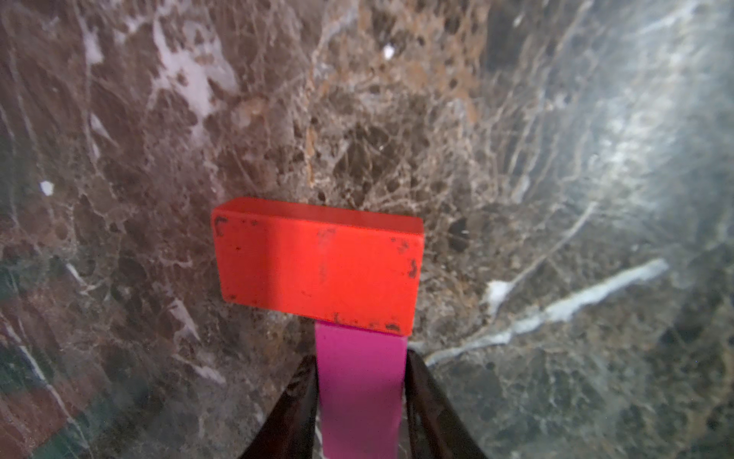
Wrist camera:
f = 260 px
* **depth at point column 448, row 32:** 62 mm
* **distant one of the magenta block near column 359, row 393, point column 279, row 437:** The magenta block near column 359, row 393
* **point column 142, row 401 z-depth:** 140 mm
